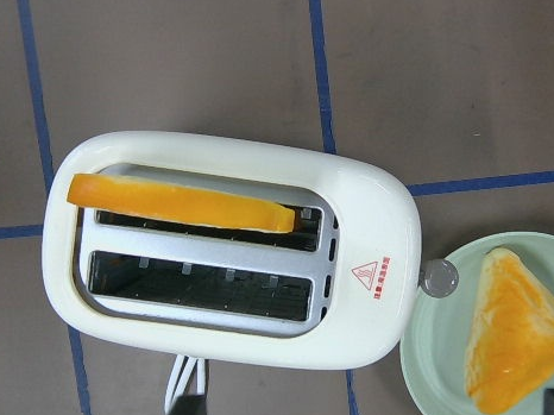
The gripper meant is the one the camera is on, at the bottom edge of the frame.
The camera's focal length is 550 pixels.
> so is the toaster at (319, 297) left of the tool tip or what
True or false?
True.
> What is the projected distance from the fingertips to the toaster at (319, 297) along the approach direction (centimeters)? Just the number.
16.3
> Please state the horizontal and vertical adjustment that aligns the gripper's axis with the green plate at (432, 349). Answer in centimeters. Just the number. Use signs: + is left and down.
-7.7, 10.7
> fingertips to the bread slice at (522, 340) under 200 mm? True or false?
False.
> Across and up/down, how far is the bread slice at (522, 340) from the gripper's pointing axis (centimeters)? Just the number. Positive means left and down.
-14.1, 8.3
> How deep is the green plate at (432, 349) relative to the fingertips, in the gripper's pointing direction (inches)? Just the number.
12.6
